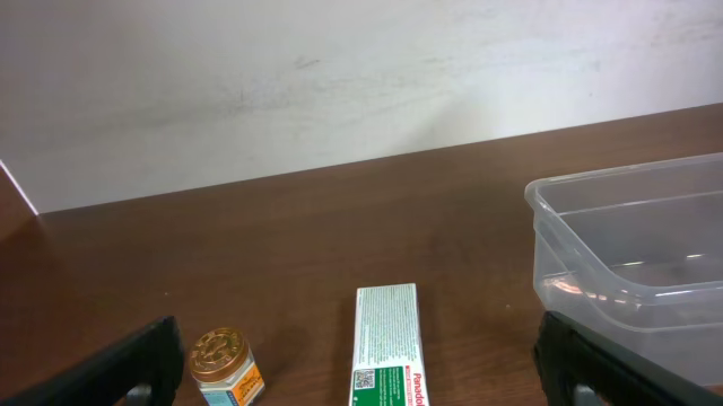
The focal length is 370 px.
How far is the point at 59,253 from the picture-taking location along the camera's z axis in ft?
1.667

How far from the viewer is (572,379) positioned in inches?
3.17

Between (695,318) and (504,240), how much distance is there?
198 millimetres

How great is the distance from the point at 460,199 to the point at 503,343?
0.227 meters

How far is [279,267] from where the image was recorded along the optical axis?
405mm

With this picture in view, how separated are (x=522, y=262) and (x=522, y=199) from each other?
0.125m

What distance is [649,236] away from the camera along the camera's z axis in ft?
1.030

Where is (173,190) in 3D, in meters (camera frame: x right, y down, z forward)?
(-0.331, -0.025, 0.639)

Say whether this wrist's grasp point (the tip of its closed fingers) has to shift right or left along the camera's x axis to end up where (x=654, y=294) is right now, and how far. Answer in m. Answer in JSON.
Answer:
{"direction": "right", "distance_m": 0.155}

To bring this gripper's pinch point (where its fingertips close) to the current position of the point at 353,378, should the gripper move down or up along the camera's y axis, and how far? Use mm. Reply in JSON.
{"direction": "down", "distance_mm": 83}

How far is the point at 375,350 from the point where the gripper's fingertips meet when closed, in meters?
0.180

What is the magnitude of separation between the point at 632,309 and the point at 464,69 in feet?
1.504

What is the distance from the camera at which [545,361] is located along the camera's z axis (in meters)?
0.091

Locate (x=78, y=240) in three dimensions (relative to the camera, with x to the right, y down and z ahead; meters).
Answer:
(-0.415, 0.053, 0.530)

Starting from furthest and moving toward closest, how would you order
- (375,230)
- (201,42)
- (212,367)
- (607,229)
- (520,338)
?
(201,42) → (375,230) → (607,229) → (520,338) → (212,367)

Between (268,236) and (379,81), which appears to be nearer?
(268,236)

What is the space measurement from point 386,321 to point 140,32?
0.531m

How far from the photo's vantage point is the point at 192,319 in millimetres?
355

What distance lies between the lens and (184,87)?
1.831 feet

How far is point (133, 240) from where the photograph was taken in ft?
1.657

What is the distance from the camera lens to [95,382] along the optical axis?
0.065m

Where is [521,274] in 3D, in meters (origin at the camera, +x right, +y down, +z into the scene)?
(0.149, 0.066, 0.344)

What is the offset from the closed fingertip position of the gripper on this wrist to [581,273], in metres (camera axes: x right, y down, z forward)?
(0.131, 0.007, 0.121)

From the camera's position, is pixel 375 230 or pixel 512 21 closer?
pixel 375 230

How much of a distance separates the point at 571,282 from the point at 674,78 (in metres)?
0.575

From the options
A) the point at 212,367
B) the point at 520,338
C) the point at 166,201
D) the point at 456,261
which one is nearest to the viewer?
the point at 212,367

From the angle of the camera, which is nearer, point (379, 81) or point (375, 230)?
point (375, 230)
